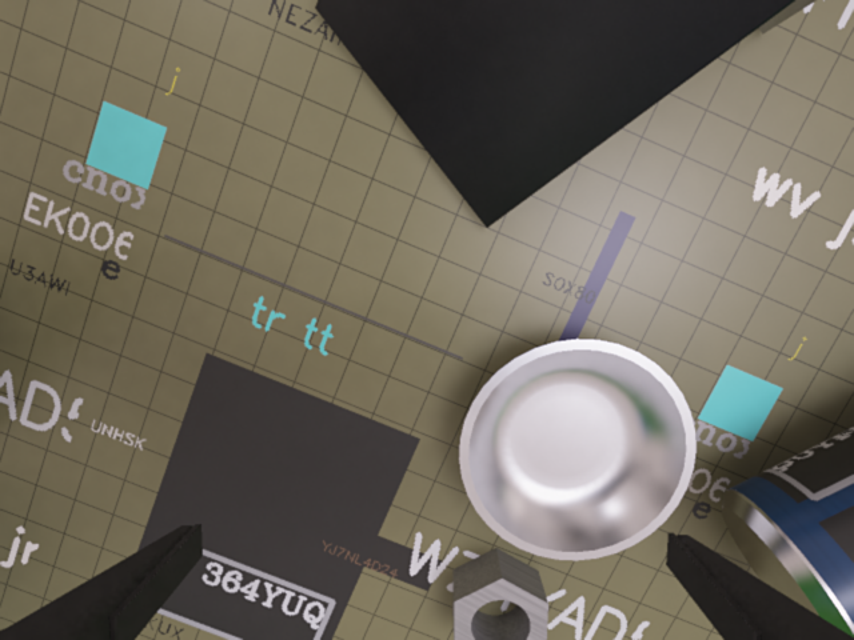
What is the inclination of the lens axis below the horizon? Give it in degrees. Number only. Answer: 80
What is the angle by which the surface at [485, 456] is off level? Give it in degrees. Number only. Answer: 47
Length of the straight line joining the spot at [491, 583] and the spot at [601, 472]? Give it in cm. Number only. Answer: 5.4
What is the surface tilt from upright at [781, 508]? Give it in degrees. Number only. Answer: 14
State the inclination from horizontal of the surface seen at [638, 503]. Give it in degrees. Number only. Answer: 52
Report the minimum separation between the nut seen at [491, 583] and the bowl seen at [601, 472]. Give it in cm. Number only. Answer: 1.3
